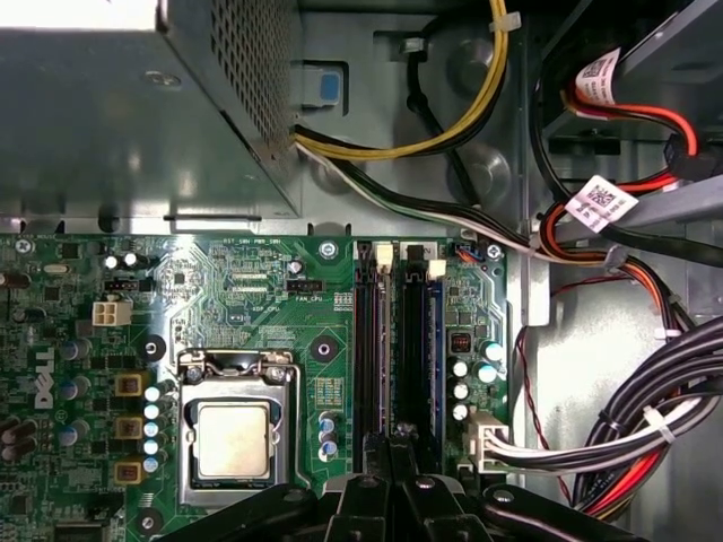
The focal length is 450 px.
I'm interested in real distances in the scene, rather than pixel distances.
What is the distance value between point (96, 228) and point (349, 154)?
0.123m

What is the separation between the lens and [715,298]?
0.503 feet

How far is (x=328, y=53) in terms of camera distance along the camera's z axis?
21.1 cm

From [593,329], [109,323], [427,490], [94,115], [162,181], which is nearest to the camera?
[94,115]

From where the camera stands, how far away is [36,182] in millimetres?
138

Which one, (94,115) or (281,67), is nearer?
(94,115)

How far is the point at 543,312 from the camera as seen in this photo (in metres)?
0.204

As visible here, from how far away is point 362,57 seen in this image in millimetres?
211

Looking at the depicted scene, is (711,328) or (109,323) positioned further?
(109,323)

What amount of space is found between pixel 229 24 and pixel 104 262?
0.146 meters

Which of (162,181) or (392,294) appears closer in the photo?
(162,181)

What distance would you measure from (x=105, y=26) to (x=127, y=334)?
0.542ft

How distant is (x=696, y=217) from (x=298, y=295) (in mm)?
142

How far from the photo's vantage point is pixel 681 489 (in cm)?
21.6

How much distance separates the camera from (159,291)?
195 mm

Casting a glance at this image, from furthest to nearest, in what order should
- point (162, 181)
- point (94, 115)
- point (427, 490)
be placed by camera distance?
1. point (162, 181)
2. point (427, 490)
3. point (94, 115)

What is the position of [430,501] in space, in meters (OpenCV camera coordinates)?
(0.016, 0.050, 0.098)

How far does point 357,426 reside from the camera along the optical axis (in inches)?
7.46

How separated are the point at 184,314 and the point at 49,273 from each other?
0.062m

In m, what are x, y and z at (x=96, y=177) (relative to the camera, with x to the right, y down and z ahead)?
(-0.079, -0.030, 0.132)

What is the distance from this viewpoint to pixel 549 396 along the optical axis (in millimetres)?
211

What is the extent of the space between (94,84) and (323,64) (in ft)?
0.522

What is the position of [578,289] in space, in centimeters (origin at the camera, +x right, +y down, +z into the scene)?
(10.5, 0.6, 21.4)
